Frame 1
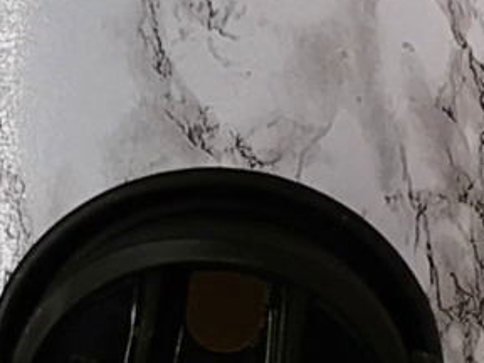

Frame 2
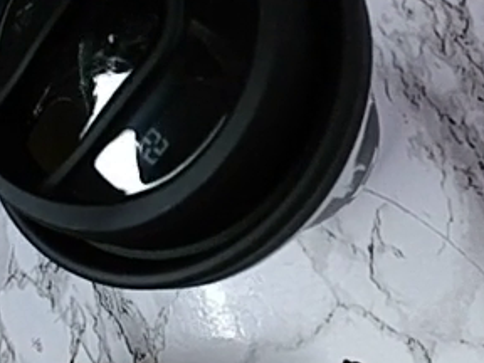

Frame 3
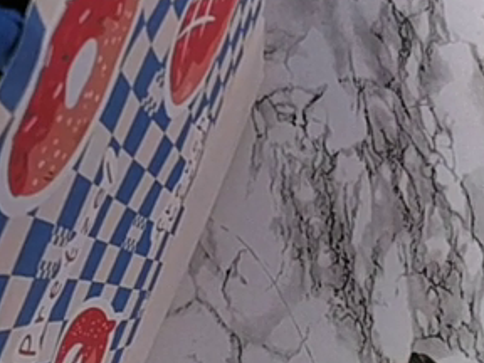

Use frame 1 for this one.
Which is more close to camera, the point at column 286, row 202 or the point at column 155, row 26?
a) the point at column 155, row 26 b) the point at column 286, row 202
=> b
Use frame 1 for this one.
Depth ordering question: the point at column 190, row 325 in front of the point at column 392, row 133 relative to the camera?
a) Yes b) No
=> a
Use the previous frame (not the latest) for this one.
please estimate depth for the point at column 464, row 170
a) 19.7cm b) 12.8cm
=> a
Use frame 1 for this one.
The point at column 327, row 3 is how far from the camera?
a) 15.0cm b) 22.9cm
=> b
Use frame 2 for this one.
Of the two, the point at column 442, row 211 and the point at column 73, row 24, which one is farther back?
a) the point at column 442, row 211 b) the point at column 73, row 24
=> a
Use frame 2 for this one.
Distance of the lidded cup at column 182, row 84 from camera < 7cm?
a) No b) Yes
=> a
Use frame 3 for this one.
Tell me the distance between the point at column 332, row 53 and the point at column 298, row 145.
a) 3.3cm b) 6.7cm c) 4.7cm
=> b
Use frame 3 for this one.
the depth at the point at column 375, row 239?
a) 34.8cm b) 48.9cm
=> a
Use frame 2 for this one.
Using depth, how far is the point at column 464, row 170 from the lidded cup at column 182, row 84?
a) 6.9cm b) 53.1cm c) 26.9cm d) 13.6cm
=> d
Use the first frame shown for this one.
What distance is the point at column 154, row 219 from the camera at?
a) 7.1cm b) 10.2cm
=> b
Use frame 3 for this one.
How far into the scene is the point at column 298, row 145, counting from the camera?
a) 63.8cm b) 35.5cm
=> b
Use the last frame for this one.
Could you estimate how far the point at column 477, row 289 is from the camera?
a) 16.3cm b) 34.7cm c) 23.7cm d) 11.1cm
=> b
